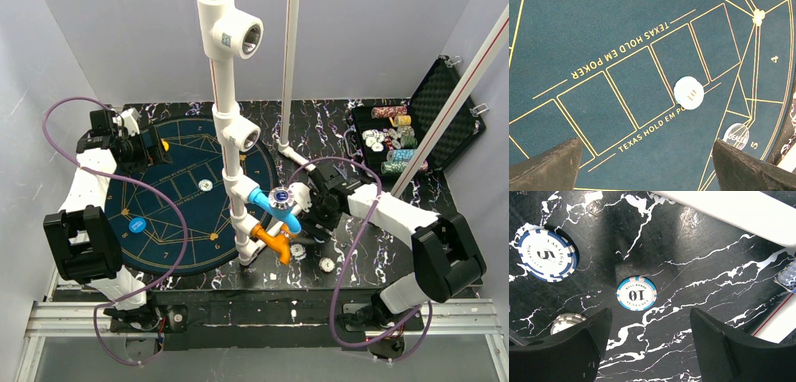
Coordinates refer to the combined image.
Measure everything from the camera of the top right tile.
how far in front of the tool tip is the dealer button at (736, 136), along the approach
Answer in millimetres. 126mm
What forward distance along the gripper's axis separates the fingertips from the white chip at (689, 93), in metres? 0.14m
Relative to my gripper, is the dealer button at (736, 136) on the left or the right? right
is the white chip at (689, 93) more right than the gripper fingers yes
